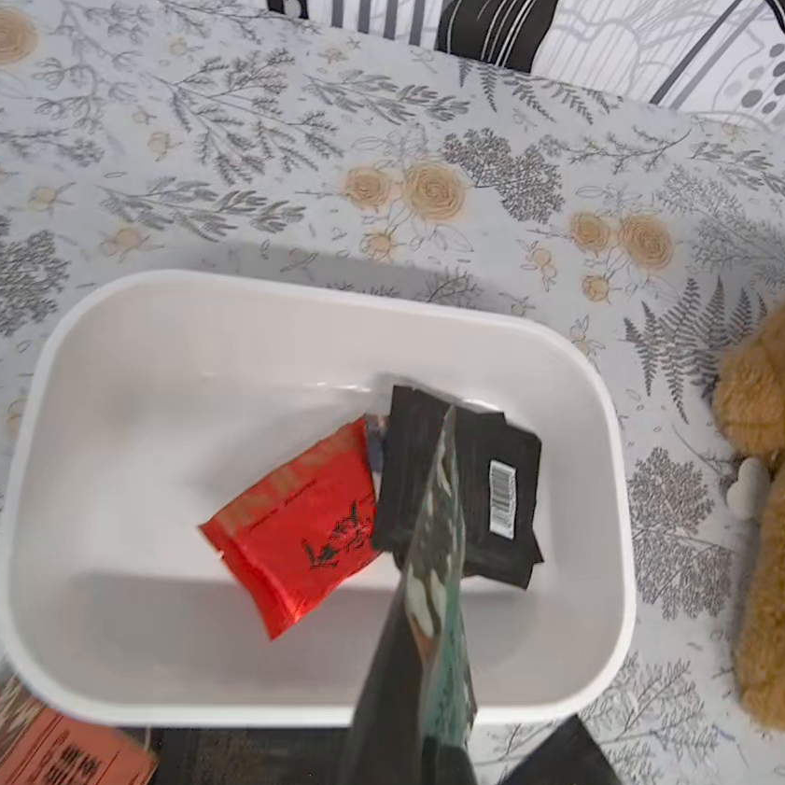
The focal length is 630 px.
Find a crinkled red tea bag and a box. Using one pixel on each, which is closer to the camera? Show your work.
Crinkled red tea bag: pixel (300, 525), depth ≈ 27.9 cm
Box: pixel (25, 478), depth ≈ 22.2 cm
Depths: 22.2 < 27.9
Closer: box
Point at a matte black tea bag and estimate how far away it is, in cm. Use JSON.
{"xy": [505, 486], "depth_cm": 32.2}
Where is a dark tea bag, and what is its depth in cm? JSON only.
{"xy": [431, 595], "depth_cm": 12.0}
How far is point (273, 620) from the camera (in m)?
0.260
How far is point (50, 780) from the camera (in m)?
0.238
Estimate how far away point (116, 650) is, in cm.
26.6
